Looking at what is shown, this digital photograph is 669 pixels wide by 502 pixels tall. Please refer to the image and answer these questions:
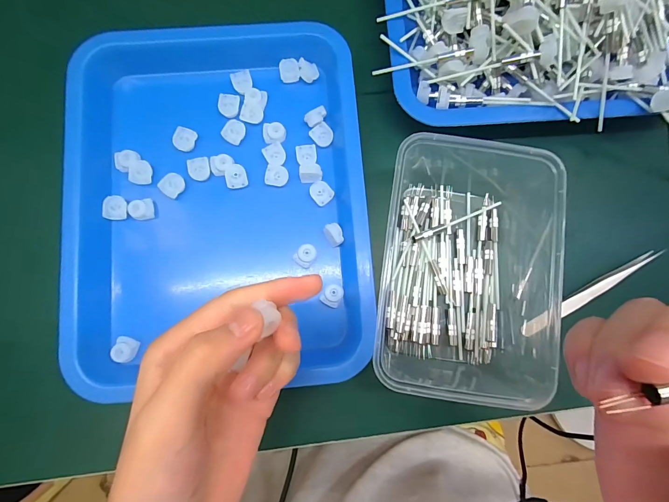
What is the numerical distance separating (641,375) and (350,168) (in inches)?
8.41

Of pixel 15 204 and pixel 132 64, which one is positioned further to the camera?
pixel 15 204

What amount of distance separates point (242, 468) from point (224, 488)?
0.41 inches

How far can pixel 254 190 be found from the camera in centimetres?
28.6

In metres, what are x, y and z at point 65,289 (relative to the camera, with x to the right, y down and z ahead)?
(-0.194, 0.027, 0.248)

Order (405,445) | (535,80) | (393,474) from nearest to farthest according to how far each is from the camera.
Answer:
(535,80)
(393,474)
(405,445)

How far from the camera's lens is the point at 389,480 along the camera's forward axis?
311 millimetres

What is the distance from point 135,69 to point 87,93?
0.044 meters

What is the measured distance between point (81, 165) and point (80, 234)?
0.054 m

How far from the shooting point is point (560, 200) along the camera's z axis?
23.0cm

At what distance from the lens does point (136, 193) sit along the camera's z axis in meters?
0.280

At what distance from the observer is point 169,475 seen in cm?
13.9

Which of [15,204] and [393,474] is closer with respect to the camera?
[393,474]

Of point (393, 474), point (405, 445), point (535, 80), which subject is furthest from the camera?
point (405, 445)

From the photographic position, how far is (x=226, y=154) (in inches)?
11.24

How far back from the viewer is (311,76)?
0.299 meters

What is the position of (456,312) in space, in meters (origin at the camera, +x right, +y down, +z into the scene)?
(0.097, 0.049, 0.274)

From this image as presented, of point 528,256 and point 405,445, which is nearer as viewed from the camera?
point 528,256

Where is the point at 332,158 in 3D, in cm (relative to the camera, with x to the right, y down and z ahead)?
(-0.1, -7.8, 29.1)

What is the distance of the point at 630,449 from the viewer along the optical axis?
0.129 m

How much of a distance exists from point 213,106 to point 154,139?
0.187 ft

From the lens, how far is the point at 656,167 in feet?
0.977

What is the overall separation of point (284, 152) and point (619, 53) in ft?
0.881
